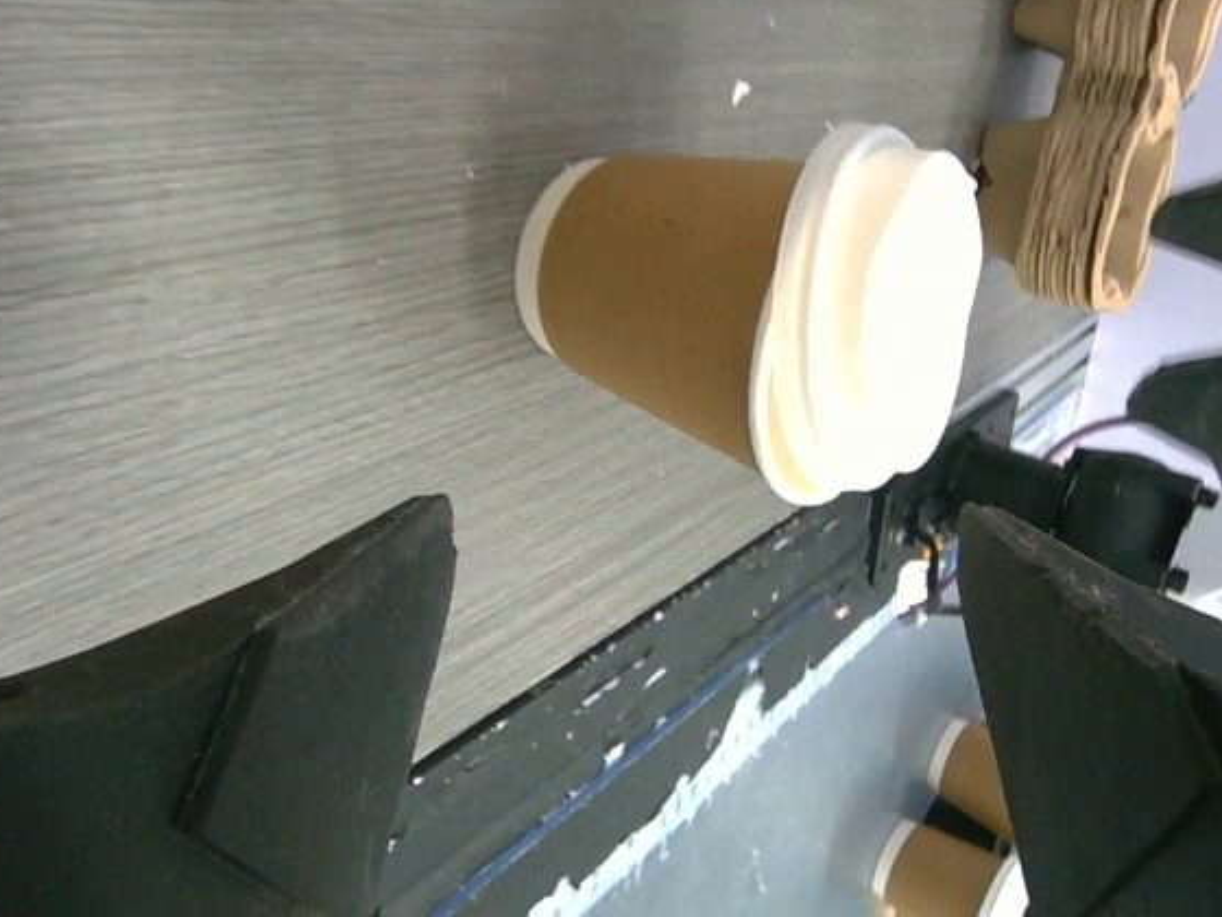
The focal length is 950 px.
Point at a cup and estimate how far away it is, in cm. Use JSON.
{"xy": [747, 289], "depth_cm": 20.7}
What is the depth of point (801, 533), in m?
0.460
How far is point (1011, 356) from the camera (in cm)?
65.7
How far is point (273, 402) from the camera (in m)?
0.212
